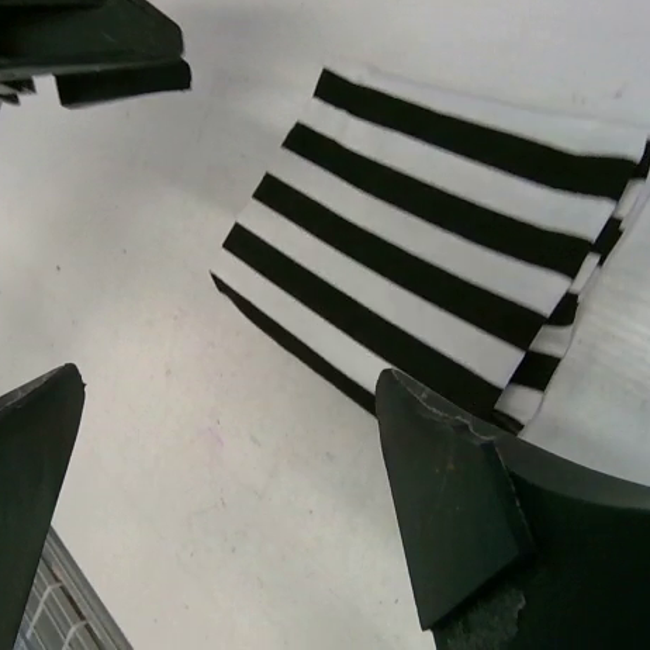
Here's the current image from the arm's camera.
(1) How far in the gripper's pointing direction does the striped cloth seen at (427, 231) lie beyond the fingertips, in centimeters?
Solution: 16.5
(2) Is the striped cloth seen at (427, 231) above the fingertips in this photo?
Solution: yes
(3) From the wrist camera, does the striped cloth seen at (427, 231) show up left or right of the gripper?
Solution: right
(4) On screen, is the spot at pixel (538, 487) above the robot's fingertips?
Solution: no
